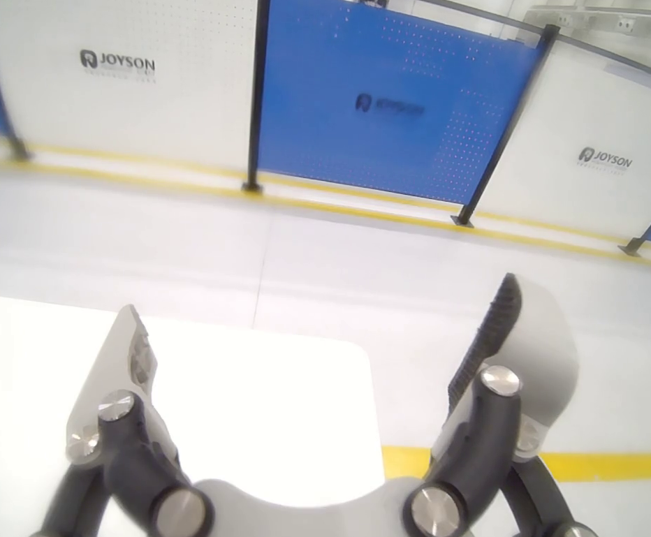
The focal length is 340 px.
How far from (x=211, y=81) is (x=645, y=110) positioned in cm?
255.7

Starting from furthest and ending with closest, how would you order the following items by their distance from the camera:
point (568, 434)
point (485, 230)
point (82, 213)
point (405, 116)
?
point (485, 230) > point (405, 116) > point (82, 213) > point (568, 434)

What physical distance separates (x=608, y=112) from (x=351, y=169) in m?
1.573

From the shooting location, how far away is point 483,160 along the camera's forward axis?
2142 mm

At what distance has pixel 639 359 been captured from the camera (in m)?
1.551

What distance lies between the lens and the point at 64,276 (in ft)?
4.363

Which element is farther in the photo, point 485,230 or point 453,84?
point 485,230

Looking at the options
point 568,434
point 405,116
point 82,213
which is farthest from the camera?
point 405,116

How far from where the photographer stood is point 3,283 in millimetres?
1252

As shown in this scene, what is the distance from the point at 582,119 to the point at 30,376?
8.898 ft

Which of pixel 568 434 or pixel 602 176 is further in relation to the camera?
pixel 602 176

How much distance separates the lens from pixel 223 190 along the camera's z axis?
2.021 meters

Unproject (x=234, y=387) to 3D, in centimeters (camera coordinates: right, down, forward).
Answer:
(-11.3, 14.7, 40.5)

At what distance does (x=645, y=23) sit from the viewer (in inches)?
72.67

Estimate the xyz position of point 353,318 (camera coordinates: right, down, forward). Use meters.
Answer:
(0.117, 0.214, 1.422)

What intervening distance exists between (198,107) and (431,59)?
129.8 centimetres

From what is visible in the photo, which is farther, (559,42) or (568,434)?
(559,42)

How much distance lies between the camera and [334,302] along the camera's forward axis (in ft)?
4.823

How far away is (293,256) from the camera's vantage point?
1668 mm

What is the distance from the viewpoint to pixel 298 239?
5.855 feet

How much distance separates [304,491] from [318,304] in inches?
44.23

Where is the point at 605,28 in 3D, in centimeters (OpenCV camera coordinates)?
(160.8, -138.2, 187.9)

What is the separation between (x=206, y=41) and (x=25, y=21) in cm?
93.6
